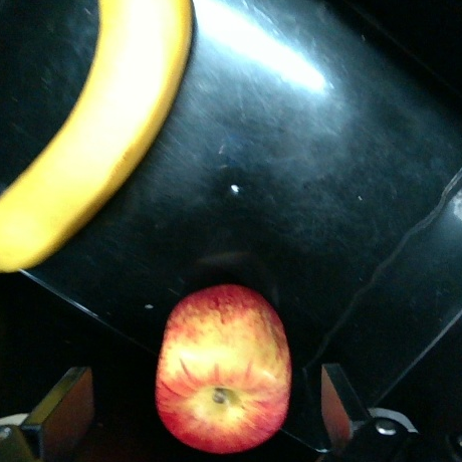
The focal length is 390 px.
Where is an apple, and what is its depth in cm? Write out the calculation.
Location: (223, 383)
Edges: (157, 369), (290, 369)
Size in the image = 290 - 157 = 133 px
Actual size: about 6.2 cm
Depth = focal length * actual size / size in the image = 390 * 6.2 / 133 = 18.2 cm
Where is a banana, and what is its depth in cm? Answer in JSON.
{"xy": [113, 123], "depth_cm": 16.7}
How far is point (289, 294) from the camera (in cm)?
23.0
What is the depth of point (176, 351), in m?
0.173
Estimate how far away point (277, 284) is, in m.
0.228
